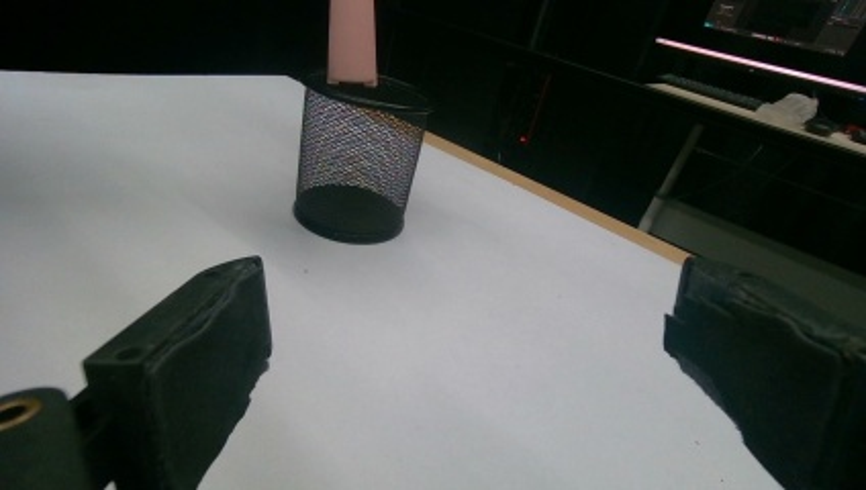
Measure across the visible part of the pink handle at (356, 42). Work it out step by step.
Actual size: about 3.1 cm
Opposite edges: (329, 42), (374, 42)
Size in the image = 374 - 329 = 45 px
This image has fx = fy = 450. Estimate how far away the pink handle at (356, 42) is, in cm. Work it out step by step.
Depth = focal length * actual size / size in the image = 450 * 3.1 / 45 = 31.0 cm
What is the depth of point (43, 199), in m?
0.267
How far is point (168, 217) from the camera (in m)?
0.281
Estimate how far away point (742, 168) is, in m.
1.454
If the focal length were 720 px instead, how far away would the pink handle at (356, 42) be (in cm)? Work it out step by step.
Depth = focal length * actual size / size in the image = 720 * 3.1 / 45 = 49.6 cm
